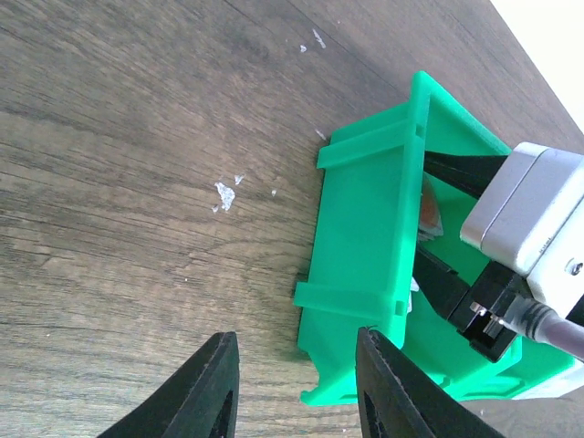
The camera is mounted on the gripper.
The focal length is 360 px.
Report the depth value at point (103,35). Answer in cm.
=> 16.7
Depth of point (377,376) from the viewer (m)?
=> 0.076
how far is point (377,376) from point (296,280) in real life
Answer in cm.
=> 15.0
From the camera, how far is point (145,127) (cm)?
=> 17.6
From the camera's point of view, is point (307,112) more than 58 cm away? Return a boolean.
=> False
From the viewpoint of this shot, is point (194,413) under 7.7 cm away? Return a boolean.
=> True
